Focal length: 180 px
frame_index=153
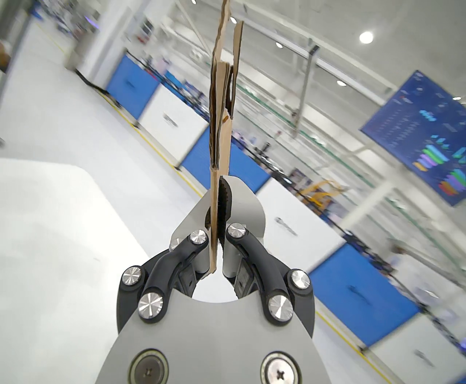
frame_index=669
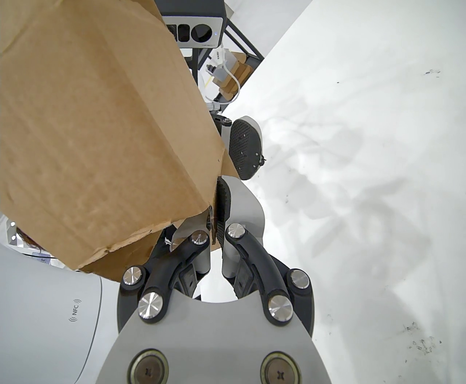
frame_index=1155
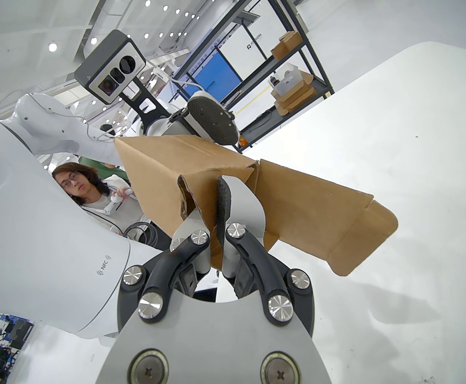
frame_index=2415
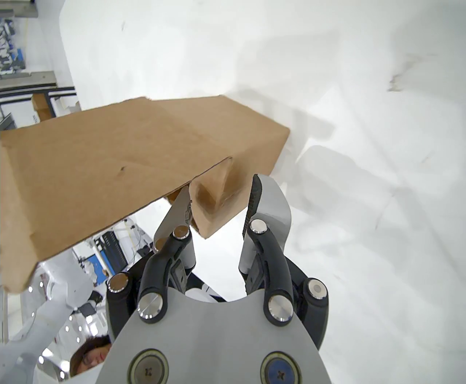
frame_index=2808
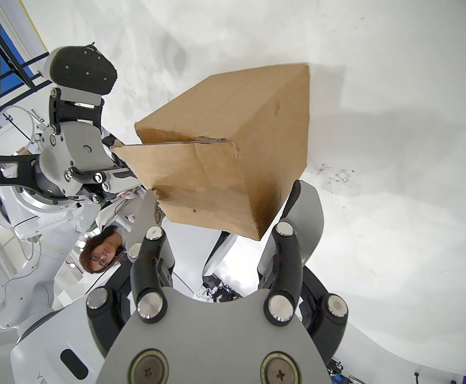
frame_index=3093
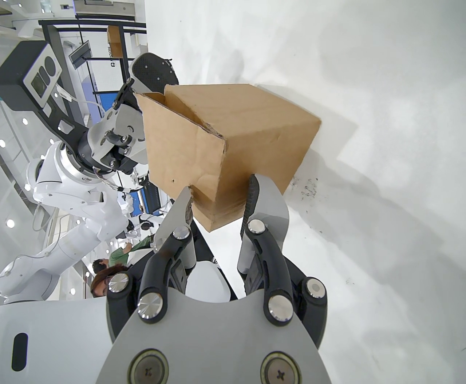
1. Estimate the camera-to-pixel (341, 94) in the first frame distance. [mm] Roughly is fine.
3772 mm
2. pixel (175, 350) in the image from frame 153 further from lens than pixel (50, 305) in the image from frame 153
no
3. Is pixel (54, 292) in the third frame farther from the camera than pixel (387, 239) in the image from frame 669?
yes
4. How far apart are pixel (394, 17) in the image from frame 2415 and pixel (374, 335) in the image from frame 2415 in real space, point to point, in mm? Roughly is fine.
251 mm
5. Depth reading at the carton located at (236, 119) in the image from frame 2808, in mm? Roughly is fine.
73 mm
